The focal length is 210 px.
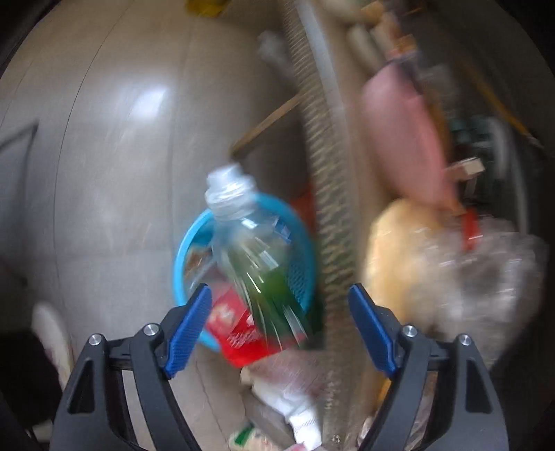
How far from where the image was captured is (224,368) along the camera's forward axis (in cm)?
49.2

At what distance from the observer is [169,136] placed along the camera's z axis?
1.415 feet

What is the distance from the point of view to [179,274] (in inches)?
9.92

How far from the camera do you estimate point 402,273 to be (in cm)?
20.1

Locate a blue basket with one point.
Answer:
(300,264)

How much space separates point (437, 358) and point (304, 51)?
1.262 ft

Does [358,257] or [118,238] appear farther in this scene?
[118,238]

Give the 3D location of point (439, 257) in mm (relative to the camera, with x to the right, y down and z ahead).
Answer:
(165, 24, 172)

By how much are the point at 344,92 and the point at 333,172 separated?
0.129 metres

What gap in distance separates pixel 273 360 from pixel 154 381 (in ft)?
1.715

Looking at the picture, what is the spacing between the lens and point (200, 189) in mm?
481

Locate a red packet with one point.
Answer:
(236, 326)

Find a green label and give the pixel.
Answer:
[253,257]

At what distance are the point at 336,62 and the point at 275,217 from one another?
0.283 m

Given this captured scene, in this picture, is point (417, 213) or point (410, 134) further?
point (417, 213)

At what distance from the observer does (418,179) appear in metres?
0.208

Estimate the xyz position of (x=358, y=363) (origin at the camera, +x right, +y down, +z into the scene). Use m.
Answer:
(0.107, 0.172, 0.232)

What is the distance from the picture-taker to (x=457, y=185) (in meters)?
0.178

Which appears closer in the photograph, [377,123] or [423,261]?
[423,261]

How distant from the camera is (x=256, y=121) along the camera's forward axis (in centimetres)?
57.2
